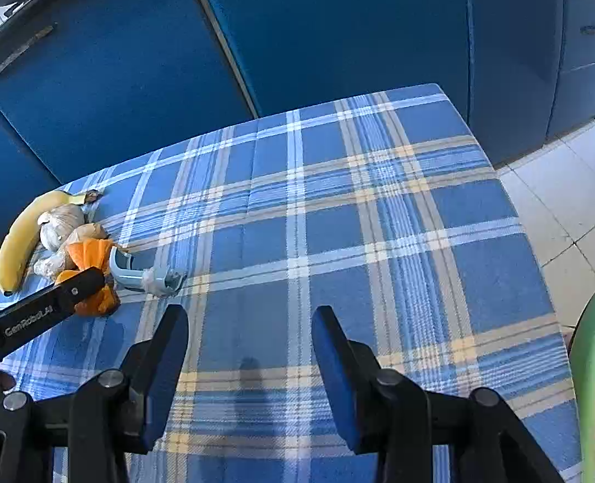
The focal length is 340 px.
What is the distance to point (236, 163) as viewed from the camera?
28.5 centimetres

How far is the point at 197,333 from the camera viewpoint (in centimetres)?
19.7

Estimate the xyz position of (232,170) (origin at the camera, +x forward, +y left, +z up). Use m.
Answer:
(0.280, 0.055, 0.060)

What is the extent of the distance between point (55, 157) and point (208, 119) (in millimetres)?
284

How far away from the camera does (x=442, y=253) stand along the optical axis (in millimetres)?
185

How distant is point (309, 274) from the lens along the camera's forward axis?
20.1 cm

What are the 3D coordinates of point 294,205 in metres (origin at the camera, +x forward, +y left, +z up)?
(0.236, 0.002, 0.025)

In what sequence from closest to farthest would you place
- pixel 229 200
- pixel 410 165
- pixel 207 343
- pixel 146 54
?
1. pixel 207 343
2. pixel 410 165
3. pixel 229 200
4. pixel 146 54

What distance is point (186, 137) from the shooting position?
53.1cm

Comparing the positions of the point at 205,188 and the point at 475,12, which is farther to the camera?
the point at 475,12

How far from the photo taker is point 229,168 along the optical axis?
28.4cm

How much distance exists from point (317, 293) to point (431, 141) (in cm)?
15.0

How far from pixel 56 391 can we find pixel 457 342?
27.1 centimetres

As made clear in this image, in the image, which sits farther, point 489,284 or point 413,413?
point 489,284

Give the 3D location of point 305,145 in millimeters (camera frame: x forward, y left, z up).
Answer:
(276, -8, 80)

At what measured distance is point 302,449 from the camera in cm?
14.4

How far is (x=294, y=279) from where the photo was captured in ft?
0.662

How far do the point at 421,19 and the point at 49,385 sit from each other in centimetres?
71.2

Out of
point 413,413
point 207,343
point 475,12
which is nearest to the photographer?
point 413,413

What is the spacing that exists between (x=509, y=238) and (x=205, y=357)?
0.197 meters

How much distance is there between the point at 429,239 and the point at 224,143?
8.30 inches

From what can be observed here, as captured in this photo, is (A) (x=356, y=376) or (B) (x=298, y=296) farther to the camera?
(B) (x=298, y=296)

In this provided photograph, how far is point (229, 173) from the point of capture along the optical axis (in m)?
0.278
